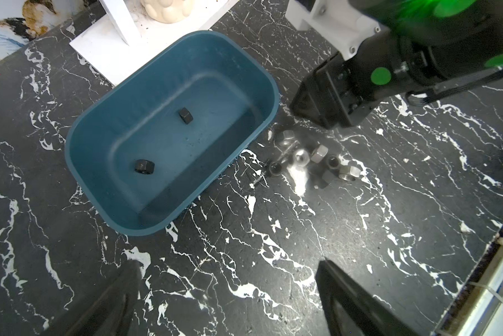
### In the left-right direction, how far is the round green sticker located at <380, 76> from the fingers? [m]
0.143 m right

### Up or down relative to the camera picture to get the arm pointing at the round green sticker located at <380, 76>?
up

